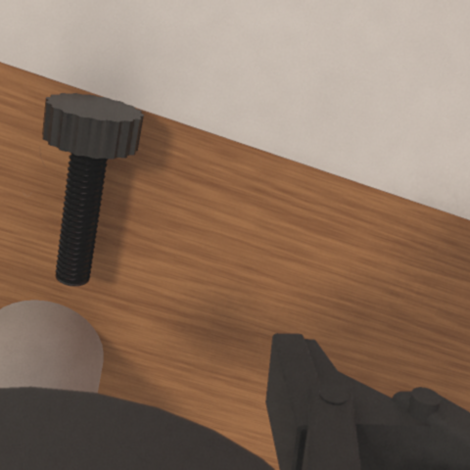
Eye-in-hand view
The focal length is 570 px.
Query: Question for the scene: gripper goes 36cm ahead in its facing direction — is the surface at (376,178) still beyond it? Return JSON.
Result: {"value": false}
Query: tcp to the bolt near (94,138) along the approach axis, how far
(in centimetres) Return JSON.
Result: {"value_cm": 10.9}
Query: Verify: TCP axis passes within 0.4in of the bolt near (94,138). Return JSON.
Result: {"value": false}
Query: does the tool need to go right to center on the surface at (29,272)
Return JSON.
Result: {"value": false}
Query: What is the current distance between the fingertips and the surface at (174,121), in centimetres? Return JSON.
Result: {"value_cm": 14.9}
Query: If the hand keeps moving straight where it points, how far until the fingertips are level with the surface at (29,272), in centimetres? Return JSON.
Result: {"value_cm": 14.9}
